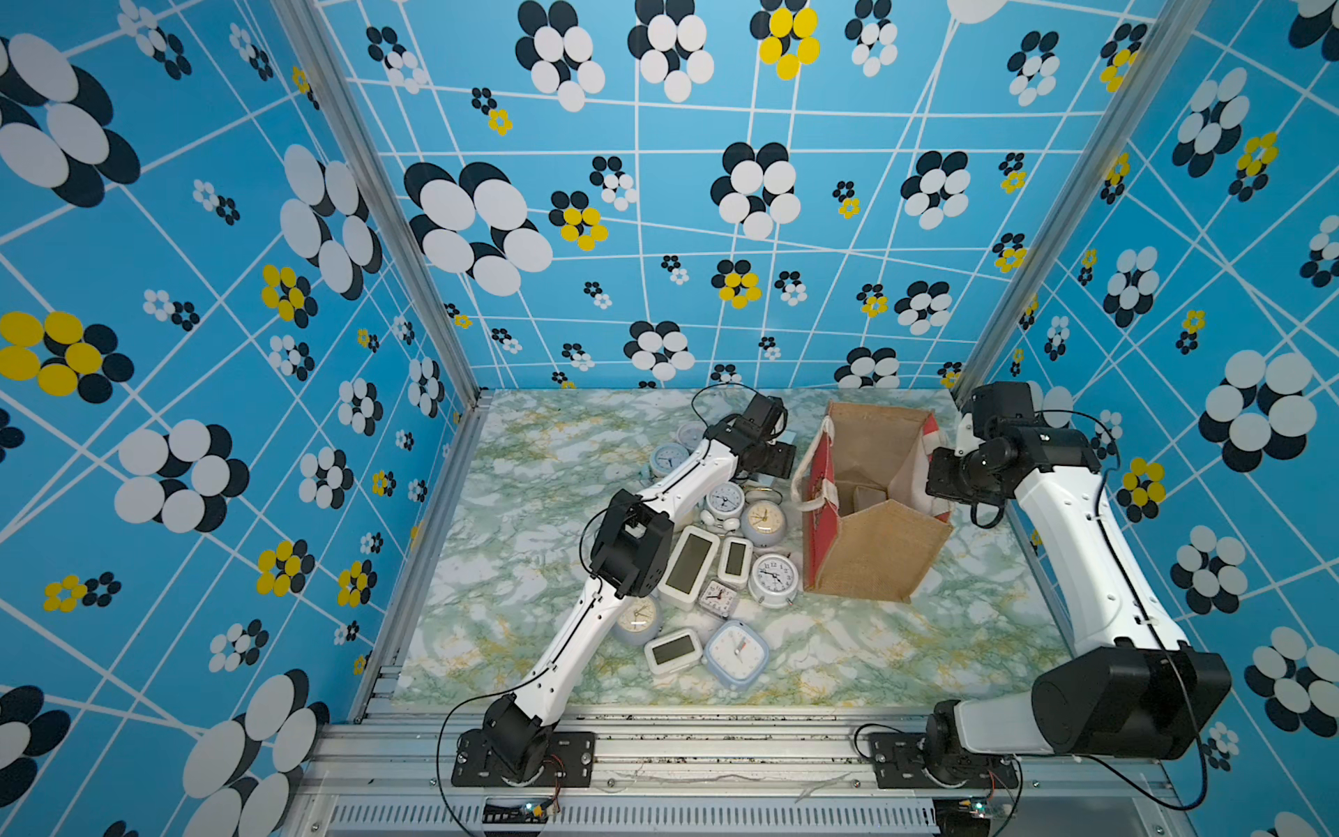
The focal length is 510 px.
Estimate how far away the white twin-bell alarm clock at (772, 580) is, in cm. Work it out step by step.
Endpoints: (767, 608), (778, 553)
Real size ~ 9.6 cm
Size in pixels = sqrt((778 - 767)**2 + (608 - 553)**2) = 56 px
Distance from the camera = focal length * real size / size in pixels = 510 * 9.6 / 56 = 87.4 cm
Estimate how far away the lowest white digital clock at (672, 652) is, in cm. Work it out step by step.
Endpoints: (643, 659), (702, 645)
Real size ~ 9.5 cm
Size in pixels = sqrt((702 - 643)**2 + (659 - 645)**2) = 61 px
Distance from the camera = focal length * real size / size in pixels = 510 * 9.5 / 61 = 79.4 cm
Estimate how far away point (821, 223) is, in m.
0.952
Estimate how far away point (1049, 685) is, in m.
0.464
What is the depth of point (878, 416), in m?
0.905
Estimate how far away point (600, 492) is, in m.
1.057
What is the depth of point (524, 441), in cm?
114.5
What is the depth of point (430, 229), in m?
0.953
